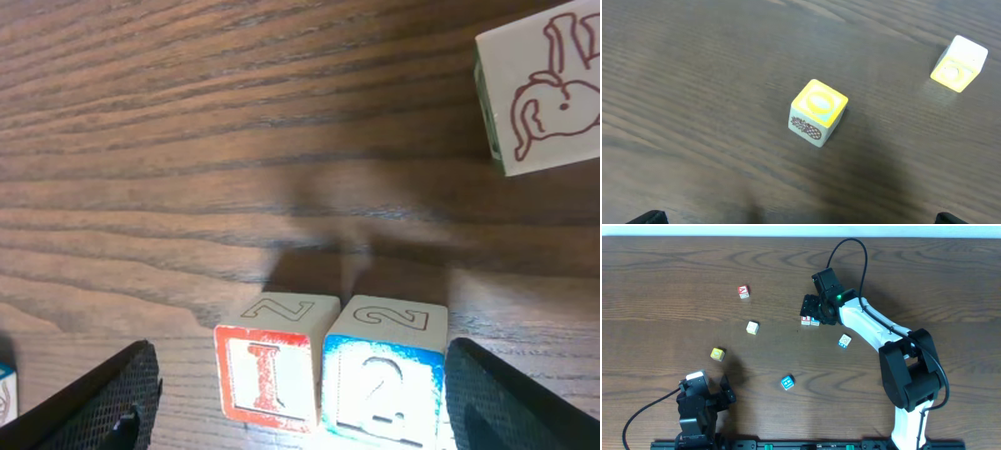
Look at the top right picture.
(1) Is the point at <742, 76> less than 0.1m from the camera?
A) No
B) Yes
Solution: A) No
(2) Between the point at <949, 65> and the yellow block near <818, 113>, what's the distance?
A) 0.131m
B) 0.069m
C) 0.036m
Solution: A) 0.131m
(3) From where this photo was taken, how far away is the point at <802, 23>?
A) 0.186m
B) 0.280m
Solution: B) 0.280m
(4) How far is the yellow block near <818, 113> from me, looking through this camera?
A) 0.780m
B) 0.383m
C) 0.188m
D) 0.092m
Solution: C) 0.188m
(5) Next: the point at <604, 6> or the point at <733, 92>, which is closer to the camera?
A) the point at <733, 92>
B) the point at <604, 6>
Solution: A) the point at <733, 92>
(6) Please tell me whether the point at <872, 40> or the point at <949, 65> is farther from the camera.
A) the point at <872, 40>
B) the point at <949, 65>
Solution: A) the point at <872, 40>
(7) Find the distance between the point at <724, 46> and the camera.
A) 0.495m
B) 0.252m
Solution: B) 0.252m
